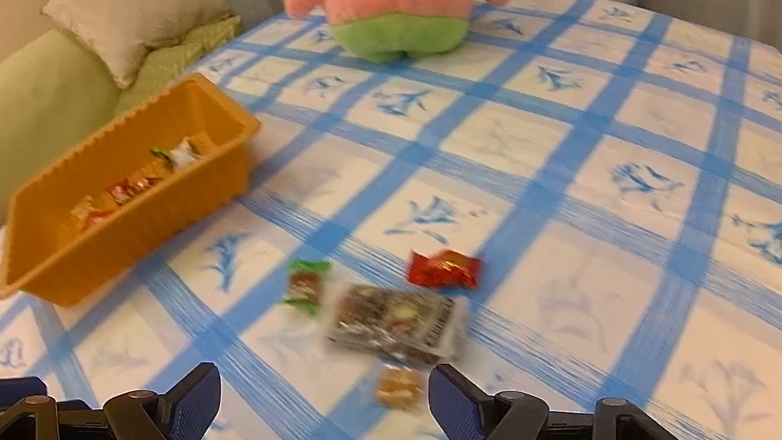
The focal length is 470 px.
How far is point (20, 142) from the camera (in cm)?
116.5
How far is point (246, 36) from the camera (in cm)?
73.1
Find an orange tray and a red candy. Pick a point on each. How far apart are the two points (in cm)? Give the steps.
Orange tray: at (52, 260), depth ≈ 34.2 cm
Red candy: at (445, 269), depth ≈ 28.2 cm
Difference in the image plane ≈ 30.0 cm
Depth difference = 34.2 - 28.2 = 6.0 cm
Distance = sqrt(difference in the image plane^2 + depth difference^2) = sqrt(30.0^2 + 6.0^2) = 30.6 cm
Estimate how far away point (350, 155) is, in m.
0.418
